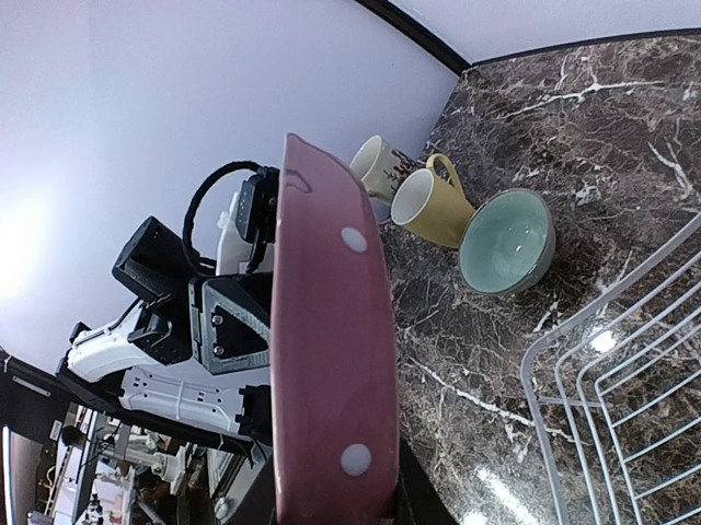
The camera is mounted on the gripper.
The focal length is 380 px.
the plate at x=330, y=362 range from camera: 6.9 cm
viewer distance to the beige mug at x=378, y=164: 52.1 cm
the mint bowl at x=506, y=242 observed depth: 38.8 cm
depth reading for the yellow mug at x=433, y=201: 43.1 cm
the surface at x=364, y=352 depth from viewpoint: 7.3 cm
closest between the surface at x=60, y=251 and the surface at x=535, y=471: the surface at x=535, y=471
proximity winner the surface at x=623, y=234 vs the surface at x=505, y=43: the surface at x=623, y=234
